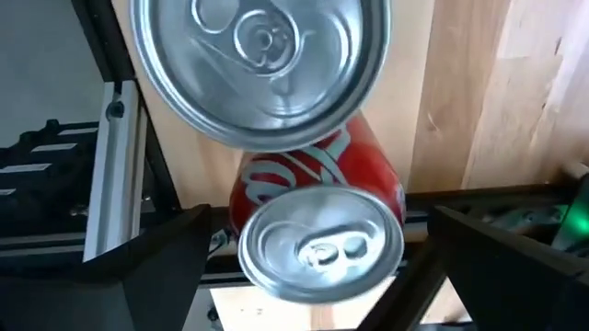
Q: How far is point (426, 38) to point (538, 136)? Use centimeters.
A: 11.7 centimeters
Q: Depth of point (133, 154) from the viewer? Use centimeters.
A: 18.3 centimeters
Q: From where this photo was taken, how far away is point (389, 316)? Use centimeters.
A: 15.5 centimeters
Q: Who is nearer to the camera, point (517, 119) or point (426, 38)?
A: point (426, 38)
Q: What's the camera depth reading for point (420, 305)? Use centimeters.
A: 16.1 centimeters
